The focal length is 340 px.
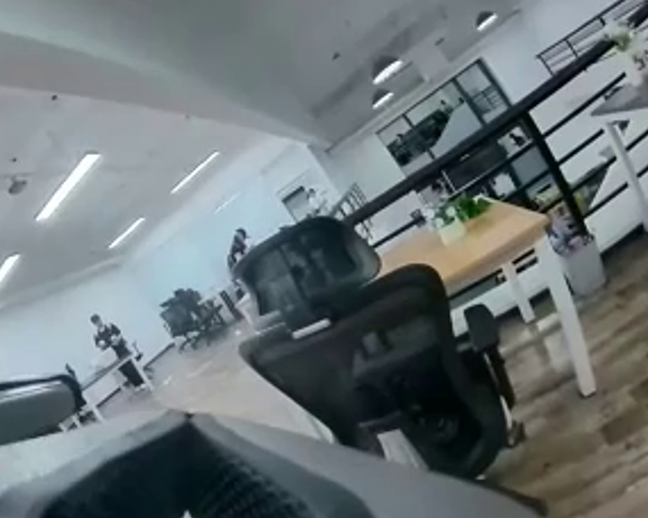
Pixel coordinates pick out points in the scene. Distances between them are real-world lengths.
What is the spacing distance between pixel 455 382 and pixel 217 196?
611.4 centimetres

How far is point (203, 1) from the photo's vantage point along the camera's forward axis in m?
2.858

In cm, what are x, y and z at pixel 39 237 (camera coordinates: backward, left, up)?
(-488.3, 520.0, 37.5)

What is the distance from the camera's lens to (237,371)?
4234mm

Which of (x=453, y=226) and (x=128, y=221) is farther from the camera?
(x=128, y=221)

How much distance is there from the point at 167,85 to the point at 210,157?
188.92 inches

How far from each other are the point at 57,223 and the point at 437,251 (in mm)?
6318

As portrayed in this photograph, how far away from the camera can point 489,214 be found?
5.220 ft

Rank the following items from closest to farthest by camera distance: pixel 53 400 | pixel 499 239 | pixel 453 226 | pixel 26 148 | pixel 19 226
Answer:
pixel 53 400 < pixel 499 239 < pixel 453 226 < pixel 26 148 < pixel 19 226

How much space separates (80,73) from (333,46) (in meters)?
5.519

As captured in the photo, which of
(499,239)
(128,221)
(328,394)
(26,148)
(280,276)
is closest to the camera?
(280,276)

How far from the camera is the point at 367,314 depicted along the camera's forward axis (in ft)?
2.488

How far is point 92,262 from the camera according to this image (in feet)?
18.847

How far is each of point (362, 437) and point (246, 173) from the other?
19.917ft

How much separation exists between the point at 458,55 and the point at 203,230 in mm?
7000

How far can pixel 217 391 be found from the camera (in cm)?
385.7

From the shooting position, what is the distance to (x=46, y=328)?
16.008 feet

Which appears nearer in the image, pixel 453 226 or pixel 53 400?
pixel 53 400

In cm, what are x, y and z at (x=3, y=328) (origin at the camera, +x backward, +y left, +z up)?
(-420.2, 546.4, -136.8)

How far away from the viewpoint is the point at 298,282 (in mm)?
743

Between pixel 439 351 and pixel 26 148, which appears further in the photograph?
pixel 26 148

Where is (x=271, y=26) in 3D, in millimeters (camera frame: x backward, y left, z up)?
(-4026, 493, 3077)

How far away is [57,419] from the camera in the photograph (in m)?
0.159
